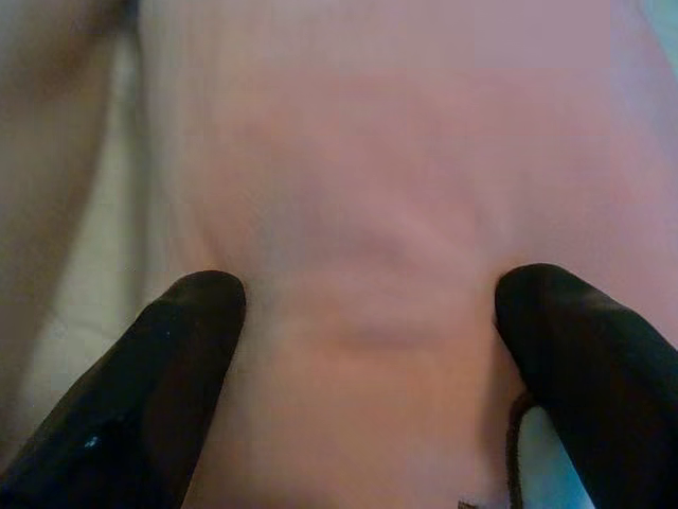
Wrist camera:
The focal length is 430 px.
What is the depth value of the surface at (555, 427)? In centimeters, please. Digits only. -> 8.0
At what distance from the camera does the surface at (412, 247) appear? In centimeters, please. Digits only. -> 9.5
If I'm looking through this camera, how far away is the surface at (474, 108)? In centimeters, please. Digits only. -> 10.2
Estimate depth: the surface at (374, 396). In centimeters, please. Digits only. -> 8.8
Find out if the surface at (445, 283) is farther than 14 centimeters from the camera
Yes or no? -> no
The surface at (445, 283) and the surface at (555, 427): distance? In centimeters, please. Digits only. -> 3.4
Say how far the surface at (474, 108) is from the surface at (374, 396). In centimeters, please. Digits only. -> 6.9
